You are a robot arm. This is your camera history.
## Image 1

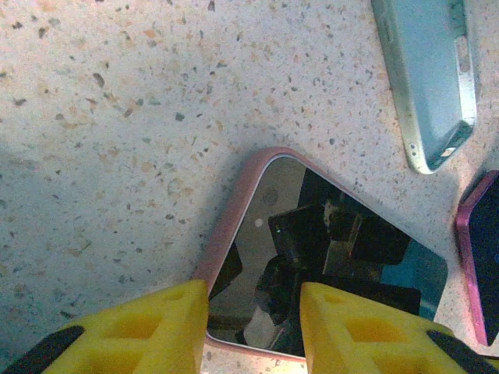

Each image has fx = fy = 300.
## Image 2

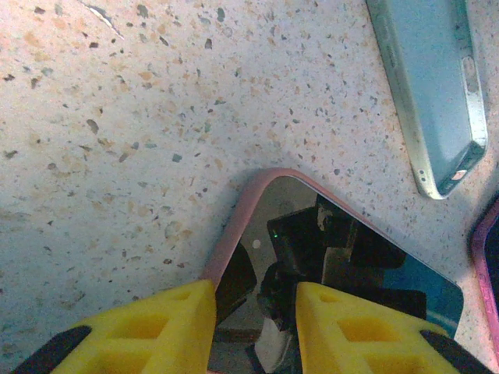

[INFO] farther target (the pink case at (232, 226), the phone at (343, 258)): The phone
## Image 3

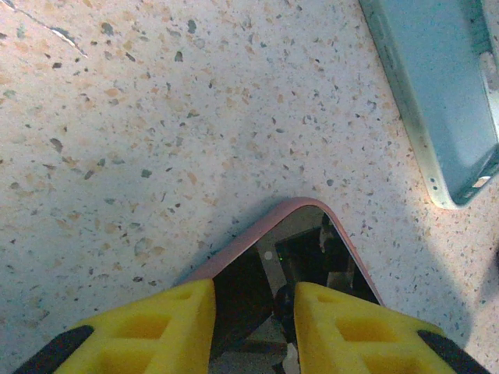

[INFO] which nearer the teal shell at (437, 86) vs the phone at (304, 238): The phone
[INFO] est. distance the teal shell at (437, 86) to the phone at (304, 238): 115 mm
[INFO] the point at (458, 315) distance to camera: 169 mm
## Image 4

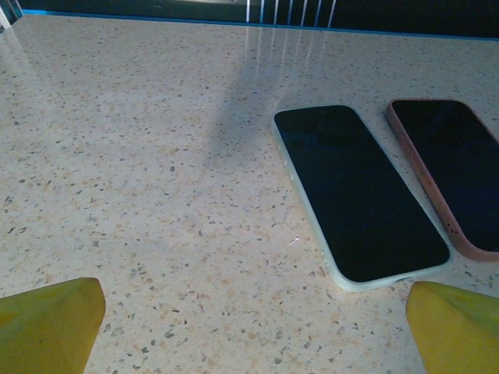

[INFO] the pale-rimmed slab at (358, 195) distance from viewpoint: 195 mm
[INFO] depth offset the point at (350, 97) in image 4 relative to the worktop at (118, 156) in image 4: 64 mm
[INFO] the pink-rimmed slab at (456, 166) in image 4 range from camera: 216 mm
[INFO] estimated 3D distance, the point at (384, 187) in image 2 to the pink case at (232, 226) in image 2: 94 mm
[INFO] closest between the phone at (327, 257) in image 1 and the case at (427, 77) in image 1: The phone
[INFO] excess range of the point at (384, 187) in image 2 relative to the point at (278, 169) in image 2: 48 mm
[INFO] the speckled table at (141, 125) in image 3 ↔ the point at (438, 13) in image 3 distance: 162 mm
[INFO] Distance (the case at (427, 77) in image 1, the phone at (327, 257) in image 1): 133 mm
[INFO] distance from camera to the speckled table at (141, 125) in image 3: 95 mm
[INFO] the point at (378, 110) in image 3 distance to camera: 141 mm
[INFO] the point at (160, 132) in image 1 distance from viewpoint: 98 mm
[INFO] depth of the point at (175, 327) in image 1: 64 mm
